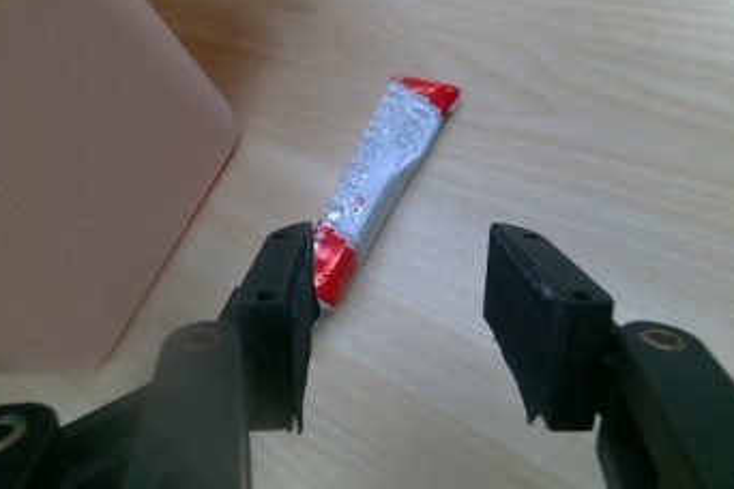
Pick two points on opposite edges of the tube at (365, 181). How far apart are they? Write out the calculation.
Actual size ~ 2.4 cm
Endpoints: (347, 171), (396, 200)
Size in the image = sqrt((396 - 347)**2 + (200 - 171)**2) = 57 px
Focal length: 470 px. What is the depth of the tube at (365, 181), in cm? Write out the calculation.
Depth = focal length * actual size / size in the image = 470 * 2.4 / 57 = 19.8 cm
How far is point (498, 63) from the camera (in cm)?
21.3
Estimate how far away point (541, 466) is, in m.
0.16
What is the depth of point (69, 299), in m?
0.18
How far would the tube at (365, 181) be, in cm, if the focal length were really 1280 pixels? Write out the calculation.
Depth = focal length * actual size / size in the image = 1280 * 2.4 / 57 = 53.9 cm
